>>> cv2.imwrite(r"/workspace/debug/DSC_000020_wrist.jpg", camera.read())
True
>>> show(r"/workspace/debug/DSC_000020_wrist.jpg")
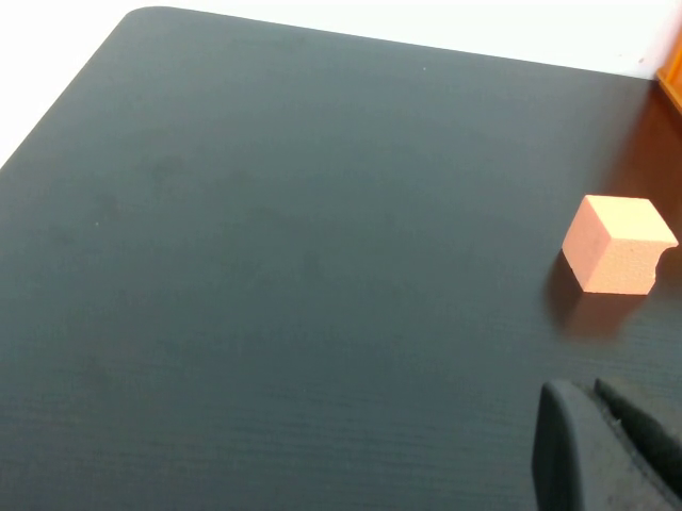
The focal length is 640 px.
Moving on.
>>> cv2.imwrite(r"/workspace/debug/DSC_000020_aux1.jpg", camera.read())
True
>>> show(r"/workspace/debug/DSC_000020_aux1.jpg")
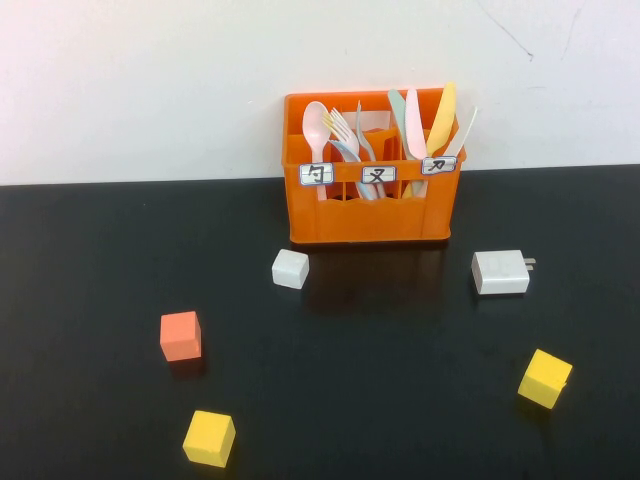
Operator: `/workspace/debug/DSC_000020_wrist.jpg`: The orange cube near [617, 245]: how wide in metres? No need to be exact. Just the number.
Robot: 0.05
